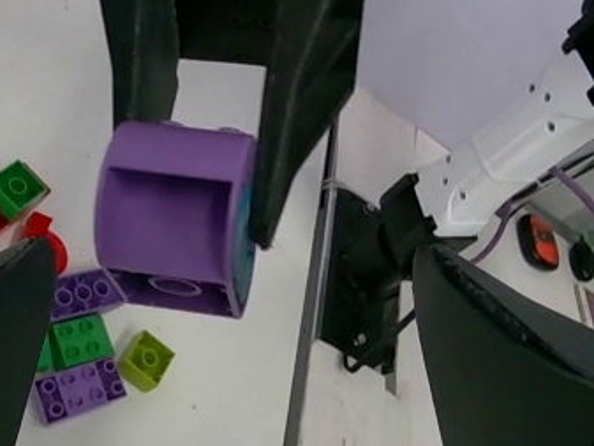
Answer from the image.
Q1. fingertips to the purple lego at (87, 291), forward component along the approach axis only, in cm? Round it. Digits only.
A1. 18

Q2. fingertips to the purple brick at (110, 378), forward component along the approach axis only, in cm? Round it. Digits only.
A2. 12

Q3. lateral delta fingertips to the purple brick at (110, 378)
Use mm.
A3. 102 left

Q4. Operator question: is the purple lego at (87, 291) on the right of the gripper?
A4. No.

